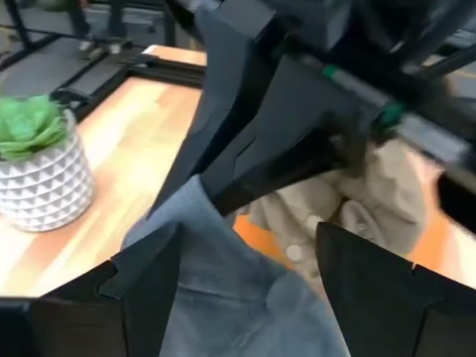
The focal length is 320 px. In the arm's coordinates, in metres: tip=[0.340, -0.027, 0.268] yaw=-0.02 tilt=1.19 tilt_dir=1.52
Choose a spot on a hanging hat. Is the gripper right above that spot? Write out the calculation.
Hanging hat: pixel (227, 273)
Spot straight below the gripper: (234, 260)
Offset right in the image ≈ -0.001 m
Offset up in the image ≈ 0.001 m
Image right, in the arm's axes = (cos(yaw), sin(yaw)) = (cos(-0.02), sin(-0.02)) = (1.000, -0.020)
Image up, in the arm's axes = (-sin(yaw), cos(yaw)) = (0.020, 1.000)
Move = offset right × image right + offset up × image up = -0.001 × (1.000, -0.020) + 0.001 × (0.020, 1.000) = (-0.001, 0.001) m
Goal = tip + move = (0.340, -0.027) + (-0.001, 0.001) = (0.339, -0.026) m
Length of the move = √((-0.001)² + 0.001²) = 0.001 m
Lined up (within 0.02 m)? 0.001 < 0.02, so yes
